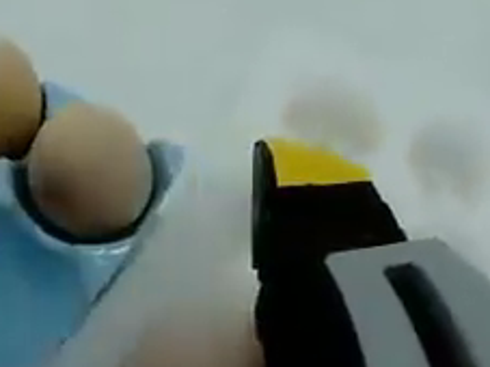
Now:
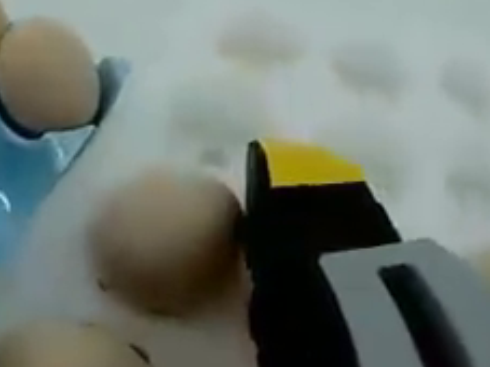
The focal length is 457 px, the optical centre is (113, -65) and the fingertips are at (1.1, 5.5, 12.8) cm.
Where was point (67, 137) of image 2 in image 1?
[105, 251]
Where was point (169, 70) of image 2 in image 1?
[226, 157]
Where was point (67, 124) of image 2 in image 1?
[106, 227]
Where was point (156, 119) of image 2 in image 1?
[208, 232]
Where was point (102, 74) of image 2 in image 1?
[152, 157]
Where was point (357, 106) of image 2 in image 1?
[434, 206]
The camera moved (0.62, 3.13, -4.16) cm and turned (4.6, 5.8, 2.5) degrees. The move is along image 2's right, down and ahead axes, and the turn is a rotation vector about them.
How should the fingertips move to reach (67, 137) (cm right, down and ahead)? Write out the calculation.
In image 1: (105, 251)
Lens distortion: too large to triangulate
Depth ≈ 14.1 cm
Right of the camera ≈ -1.5 cm
Down from the camera ≈ 6.7 cm
From the fingertips = (right, down, depth) - fingertips = (-1.5, 6.7, 14.1) - (1.1, 5.5, 12.8) = (-2.6, 1.2, 1.3) cm
Between the fingers? maybe
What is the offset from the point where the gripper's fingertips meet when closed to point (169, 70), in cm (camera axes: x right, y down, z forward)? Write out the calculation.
In image 1: (226, 157)
Lens distortion: too large to triangulate
Depth ≈ 17.4 cm
Right of the camera ≈ 2.2 cm
Down from the camera ≈ 5.3 cm
From the fingertips = (right, down, depth) - fingertips = (2.2, 5.3, 17.4) - (1.1, 5.5, 12.8) = (1.1, -0.2, 4.6) cm
Between the fingers? no
